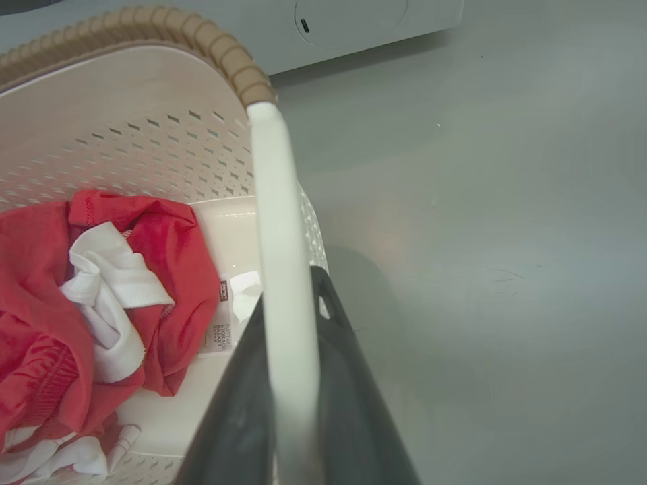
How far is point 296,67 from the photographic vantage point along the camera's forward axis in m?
0.253

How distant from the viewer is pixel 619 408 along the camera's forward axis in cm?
16.7

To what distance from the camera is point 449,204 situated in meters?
0.207

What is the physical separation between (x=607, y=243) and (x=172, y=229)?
25.5 cm

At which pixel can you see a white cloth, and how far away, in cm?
[109,297], 18.3 cm

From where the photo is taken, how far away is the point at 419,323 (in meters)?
0.202

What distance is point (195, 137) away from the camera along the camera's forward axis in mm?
180

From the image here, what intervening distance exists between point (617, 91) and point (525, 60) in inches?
2.06

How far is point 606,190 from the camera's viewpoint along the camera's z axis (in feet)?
0.605

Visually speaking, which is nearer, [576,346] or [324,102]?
[576,346]

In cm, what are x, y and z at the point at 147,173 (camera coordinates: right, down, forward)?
(-11.0, -4.3, 20.8)

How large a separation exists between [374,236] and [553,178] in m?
0.105

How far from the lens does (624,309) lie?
0.173 meters

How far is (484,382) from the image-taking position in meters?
0.187

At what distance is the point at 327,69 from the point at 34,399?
0.271 meters

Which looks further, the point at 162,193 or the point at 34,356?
the point at 162,193

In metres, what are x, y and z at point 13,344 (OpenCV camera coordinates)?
(-0.161, 0.053, 0.160)
